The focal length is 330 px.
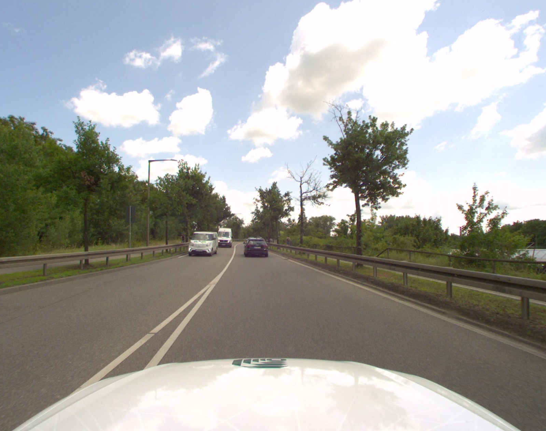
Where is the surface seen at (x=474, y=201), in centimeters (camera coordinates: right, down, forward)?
(815, -52, 1399)

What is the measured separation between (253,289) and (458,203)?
9.12 m

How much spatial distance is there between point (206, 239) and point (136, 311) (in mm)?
19400

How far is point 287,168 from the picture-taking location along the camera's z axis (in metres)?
26.6

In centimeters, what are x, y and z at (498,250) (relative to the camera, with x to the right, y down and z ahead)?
(884, 140, 1351)

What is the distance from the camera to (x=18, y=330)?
5150mm

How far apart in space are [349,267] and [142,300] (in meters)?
9.48

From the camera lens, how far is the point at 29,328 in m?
5.24

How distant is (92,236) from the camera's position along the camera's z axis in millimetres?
29318

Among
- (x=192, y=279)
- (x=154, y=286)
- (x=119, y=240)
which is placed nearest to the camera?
(x=154, y=286)

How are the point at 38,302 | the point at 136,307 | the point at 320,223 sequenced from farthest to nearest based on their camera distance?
1. the point at 320,223
2. the point at 38,302
3. the point at 136,307

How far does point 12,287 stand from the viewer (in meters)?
8.79

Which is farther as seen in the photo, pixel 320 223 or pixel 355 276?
pixel 320 223

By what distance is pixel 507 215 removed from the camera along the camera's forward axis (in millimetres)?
13116

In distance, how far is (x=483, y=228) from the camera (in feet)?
47.0

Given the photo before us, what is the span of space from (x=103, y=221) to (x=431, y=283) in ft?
96.9

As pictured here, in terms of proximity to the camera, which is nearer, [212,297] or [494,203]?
[212,297]

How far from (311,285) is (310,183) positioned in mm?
18317

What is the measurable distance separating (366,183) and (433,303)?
876 centimetres

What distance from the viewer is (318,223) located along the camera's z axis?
68368 millimetres

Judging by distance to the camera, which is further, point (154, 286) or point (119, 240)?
point (119, 240)

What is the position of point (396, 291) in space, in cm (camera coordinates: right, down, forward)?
(319, 194, 866)

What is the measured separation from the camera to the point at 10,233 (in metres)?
15.8
